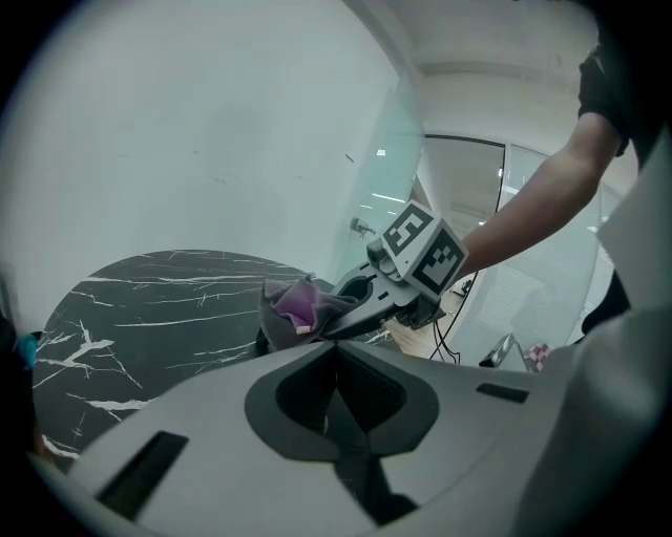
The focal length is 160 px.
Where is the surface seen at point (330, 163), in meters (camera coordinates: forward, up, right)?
(0.824, 0.602, -0.025)

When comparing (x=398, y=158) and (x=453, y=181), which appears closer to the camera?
(x=398, y=158)

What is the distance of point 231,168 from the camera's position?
511 mm

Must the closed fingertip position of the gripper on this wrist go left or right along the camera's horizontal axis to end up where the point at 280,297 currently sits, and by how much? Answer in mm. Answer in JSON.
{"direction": "left", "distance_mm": 74}

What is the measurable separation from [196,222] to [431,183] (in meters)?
3.534

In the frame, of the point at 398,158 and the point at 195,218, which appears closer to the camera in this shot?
the point at 195,218

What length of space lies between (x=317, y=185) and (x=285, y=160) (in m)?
0.230

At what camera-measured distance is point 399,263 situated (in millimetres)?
143

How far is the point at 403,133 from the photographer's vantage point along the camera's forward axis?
115.2 centimetres

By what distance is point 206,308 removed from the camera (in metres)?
0.269

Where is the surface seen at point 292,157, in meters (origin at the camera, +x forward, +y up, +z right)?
(0.670, 0.530, -0.204)

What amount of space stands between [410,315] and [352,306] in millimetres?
69

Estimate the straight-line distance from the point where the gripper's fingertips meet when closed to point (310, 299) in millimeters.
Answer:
92

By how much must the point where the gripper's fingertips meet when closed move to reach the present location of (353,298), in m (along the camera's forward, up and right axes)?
(0.100, 0.010, 0.017)

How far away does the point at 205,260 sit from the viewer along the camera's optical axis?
45.5 cm

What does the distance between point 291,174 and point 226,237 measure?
0.428 metres

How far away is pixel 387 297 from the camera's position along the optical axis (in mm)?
168

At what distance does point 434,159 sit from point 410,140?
55.02 inches

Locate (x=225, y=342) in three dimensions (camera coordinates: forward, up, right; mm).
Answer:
(221, -128, -184)

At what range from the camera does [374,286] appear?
0.624 feet

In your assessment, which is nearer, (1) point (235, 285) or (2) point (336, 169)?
(1) point (235, 285)

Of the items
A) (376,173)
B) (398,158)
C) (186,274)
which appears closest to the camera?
(186,274)

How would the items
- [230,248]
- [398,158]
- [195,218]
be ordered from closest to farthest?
[195,218] < [230,248] < [398,158]

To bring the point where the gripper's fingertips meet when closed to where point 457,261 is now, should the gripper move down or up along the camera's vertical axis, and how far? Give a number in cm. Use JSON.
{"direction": "up", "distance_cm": 5.8}

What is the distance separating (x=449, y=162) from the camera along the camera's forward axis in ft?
6.858

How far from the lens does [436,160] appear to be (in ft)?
7.107

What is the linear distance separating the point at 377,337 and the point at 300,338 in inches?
11.09
